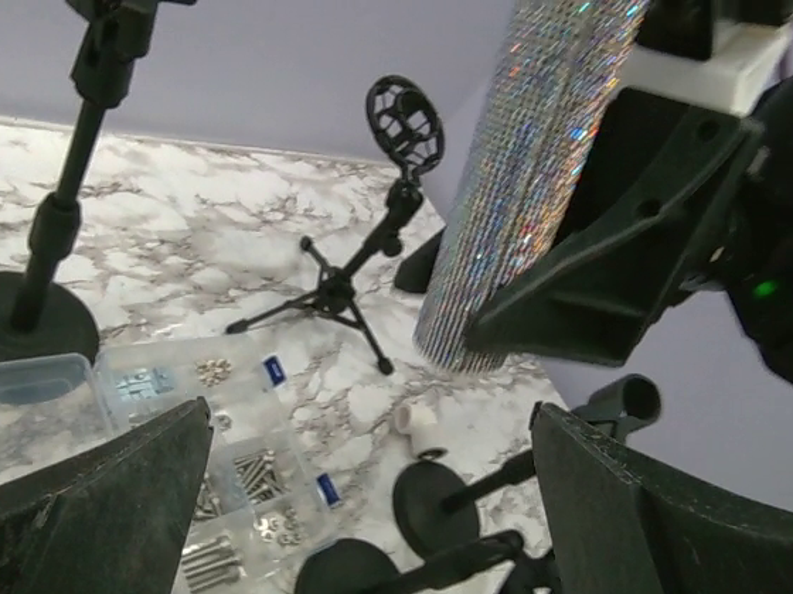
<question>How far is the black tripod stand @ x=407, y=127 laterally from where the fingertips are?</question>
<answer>0.8 inches right</answer>
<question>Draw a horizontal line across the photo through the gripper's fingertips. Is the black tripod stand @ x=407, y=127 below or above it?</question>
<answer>above</answer>
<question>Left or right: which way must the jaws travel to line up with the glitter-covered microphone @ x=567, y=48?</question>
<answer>right</answer>
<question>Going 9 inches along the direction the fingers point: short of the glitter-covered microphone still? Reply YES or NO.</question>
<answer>NO</answer>
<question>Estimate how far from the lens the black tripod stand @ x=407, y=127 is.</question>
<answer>roughly 20.1 inches</answer>
